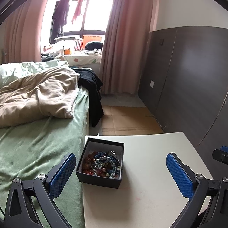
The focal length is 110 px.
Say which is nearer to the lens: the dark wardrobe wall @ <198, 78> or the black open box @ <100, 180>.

black open box

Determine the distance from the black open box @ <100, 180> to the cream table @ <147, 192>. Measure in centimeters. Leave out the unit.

13.3

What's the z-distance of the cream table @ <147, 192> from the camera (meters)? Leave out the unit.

0.216

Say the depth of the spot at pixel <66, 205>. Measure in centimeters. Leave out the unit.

16.4

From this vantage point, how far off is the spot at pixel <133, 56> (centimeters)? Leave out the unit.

143.6

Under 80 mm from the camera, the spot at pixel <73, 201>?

No.

